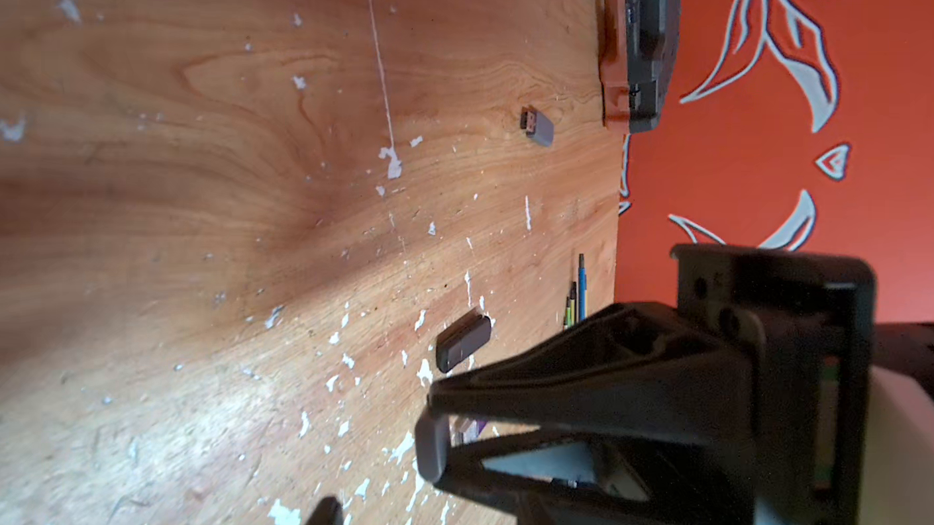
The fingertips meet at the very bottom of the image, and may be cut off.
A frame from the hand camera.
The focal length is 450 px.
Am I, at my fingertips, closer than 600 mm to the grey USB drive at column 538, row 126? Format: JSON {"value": true}
